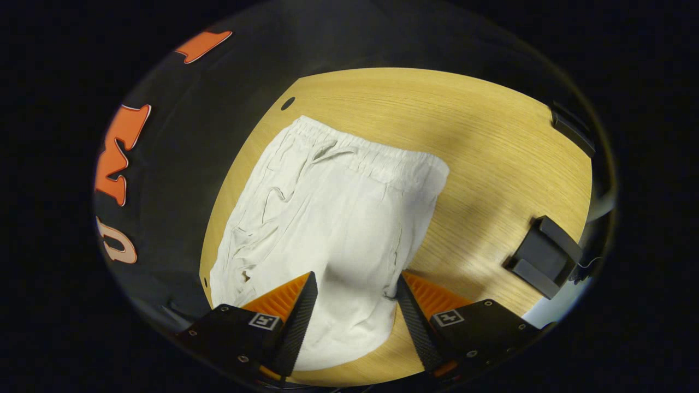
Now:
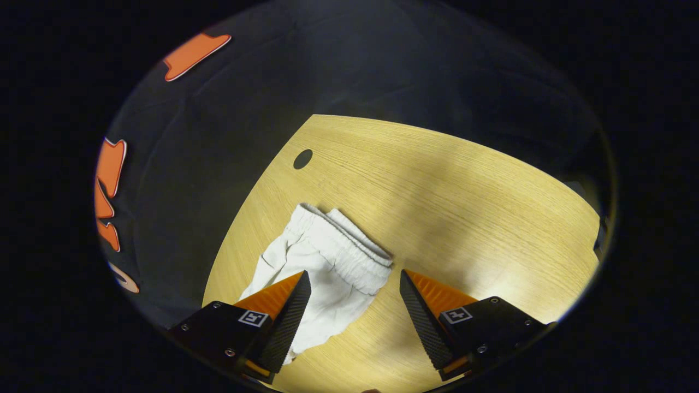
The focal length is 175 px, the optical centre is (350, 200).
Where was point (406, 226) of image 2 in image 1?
[347, 114]
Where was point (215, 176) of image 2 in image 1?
[220, 125]
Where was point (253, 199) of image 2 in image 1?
[250, 142]
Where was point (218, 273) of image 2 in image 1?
[216, 213]
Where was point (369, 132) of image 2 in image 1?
[335, 78]
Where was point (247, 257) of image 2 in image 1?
[241, 181]
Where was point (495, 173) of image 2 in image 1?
[414, 78]
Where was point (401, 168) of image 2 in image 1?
[350, 89]
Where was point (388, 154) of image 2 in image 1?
[343, 85]
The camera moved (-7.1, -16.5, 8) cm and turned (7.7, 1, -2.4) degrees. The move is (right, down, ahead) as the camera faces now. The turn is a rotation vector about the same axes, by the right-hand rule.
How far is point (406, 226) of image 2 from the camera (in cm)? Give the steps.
In image 1: (347, 114)
Lens distortion: too large to triangulate
Depth ≈ 20.2 cm
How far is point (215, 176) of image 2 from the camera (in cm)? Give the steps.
In image 1: (220, 125)
Lens distortion: too large to triangulate
Depth ≈ 34.4 cm
